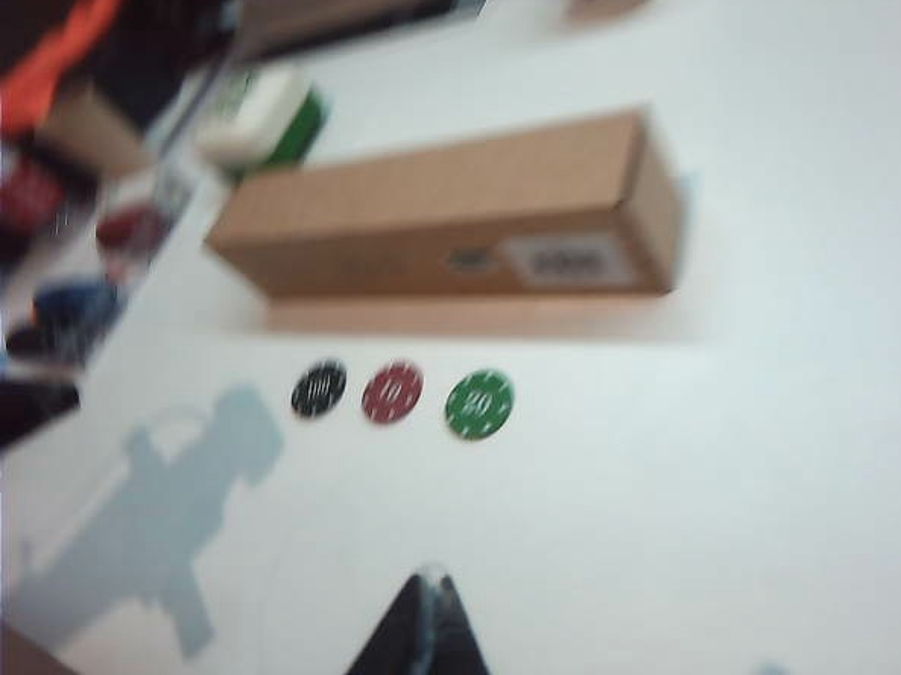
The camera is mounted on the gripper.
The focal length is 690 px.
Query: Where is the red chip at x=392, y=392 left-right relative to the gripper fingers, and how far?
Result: 52 mm to the left.
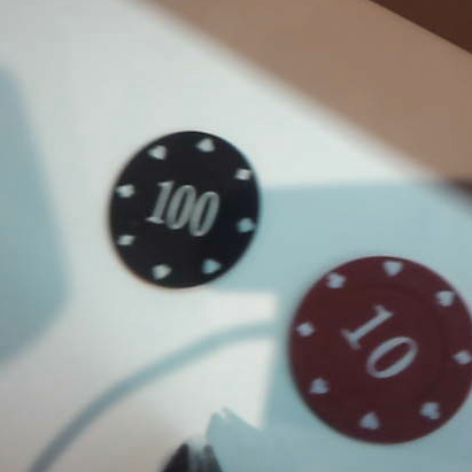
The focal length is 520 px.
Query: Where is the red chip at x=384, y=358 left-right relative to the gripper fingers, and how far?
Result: 38 mm to the right.
